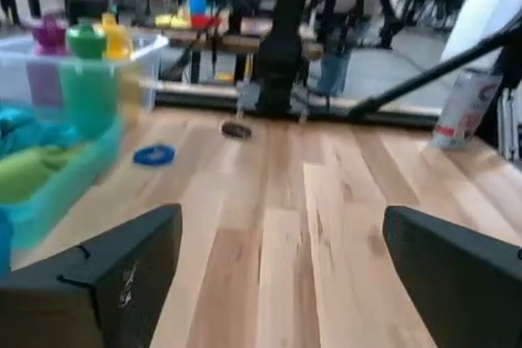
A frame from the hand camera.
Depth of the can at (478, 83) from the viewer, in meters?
The camera is 0.679 meters from the can at (478, 83).

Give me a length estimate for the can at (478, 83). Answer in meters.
About 0.160 meters, I think.

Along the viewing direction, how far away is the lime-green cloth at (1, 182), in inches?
About 15.7 inches.

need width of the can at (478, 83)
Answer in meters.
The can at (478, 83): about 0.074 meters.

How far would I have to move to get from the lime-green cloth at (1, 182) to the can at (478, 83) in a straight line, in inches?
My estimate is 31.1 inches.

